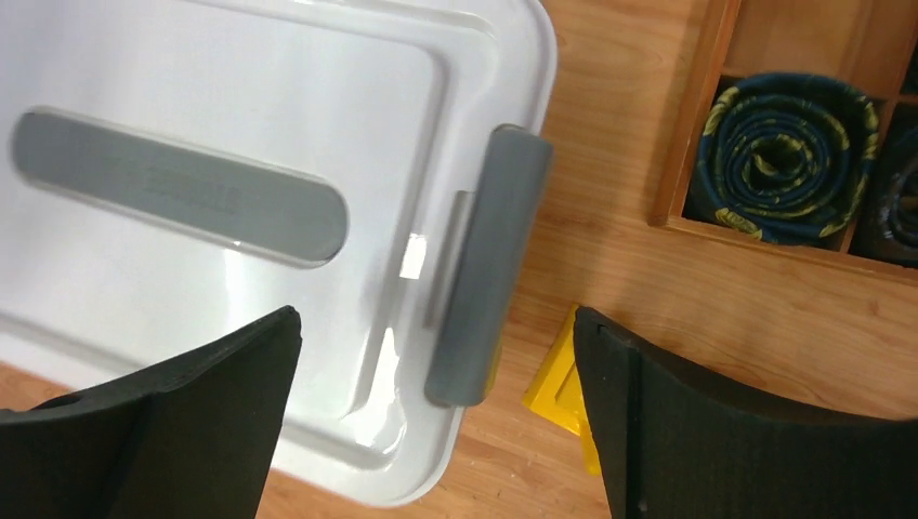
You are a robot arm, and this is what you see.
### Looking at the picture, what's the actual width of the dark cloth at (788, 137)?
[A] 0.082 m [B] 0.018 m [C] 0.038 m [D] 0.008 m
A

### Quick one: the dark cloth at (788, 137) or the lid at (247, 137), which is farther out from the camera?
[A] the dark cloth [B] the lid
A

